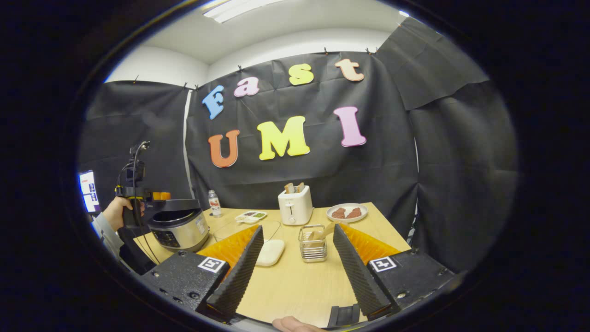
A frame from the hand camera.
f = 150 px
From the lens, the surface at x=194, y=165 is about 111.1 cm away.
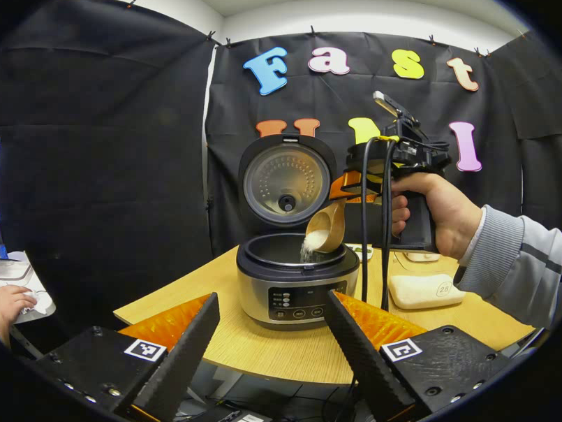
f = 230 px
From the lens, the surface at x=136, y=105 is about 70.8 cm away.
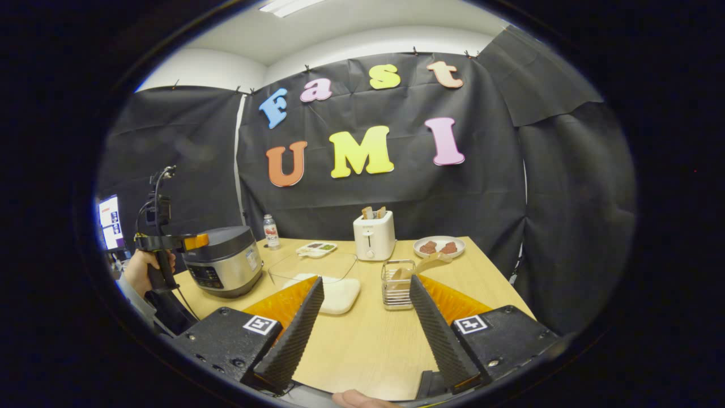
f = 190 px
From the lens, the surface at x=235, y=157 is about 110.1 cm away.
